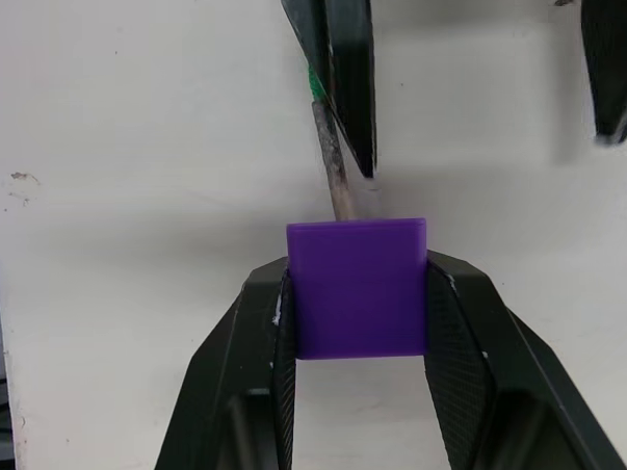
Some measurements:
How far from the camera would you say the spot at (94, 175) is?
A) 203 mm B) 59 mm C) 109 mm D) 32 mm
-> C
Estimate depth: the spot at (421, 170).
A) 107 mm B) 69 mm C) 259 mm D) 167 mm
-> A
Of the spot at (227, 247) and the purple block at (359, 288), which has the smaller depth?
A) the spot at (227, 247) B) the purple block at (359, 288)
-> B
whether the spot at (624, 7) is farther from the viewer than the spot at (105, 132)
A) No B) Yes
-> A
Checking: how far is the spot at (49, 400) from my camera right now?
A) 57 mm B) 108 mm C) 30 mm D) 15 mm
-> B
